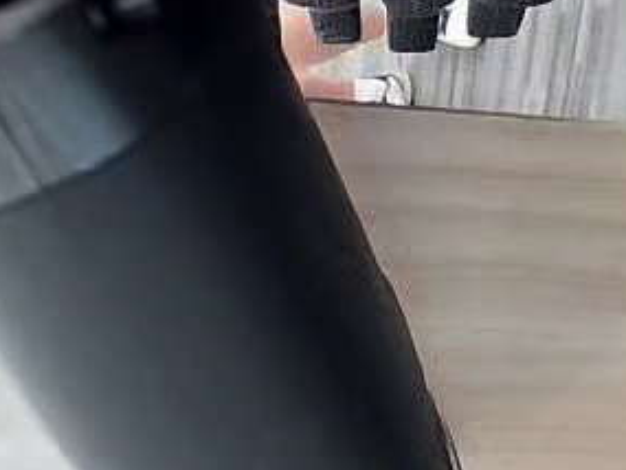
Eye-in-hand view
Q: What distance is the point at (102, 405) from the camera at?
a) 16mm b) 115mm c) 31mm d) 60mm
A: d
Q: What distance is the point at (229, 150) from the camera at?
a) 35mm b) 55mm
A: b
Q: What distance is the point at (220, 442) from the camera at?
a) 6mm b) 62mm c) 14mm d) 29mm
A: b
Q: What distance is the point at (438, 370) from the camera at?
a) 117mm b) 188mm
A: a
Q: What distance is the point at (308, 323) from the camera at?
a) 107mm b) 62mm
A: b
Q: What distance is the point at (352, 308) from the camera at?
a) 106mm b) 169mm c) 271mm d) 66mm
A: d
